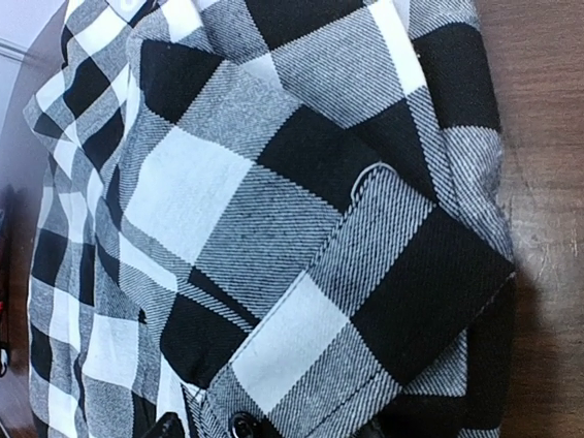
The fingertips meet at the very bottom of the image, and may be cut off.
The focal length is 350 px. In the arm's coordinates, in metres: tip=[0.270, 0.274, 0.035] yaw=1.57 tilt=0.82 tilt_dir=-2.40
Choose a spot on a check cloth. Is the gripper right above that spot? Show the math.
Check cloth: at (273, 242)
Where the gripper would land: (276, 430)
Offset right in the picture ~ 0.001 m
Offset up in the picture ~ 0.056 m
Picture right, in the arm's axes = (cos(yaw), sin(yaw)) = (cos(1.57), sin(1.57)) = (0.001, 1.000)
Picture up, in the arm's axes = (-sin(yaw), cos(yaw)) = (-1.000, 0.001)
Move = offset right * picture right + offset up * picture up = 0.001 * (0.001, 1.000) + 0.056 * (-1.000, 0.001) = (-0.056, 0.001) m
Goal = tip + move = (0.270, 0.274) + (-0.056, 0.001) = (0.214, 0.275) m
Distance to move = sqrt((-0.056)**2 + 0.001**2) = 0.056 m
Lined up (within 0.02 m)? 0.056 >= 0.02, so no
